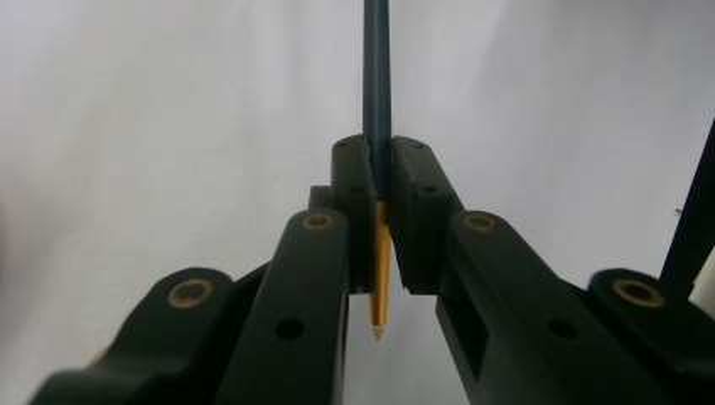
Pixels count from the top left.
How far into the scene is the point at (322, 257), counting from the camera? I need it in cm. 6.8 cm
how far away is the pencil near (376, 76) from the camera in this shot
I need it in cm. 9.8 cm
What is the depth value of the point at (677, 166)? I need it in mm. 177 mm
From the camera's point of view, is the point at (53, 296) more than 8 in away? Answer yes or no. no
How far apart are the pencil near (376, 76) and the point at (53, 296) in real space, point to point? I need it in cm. 15.7 cm
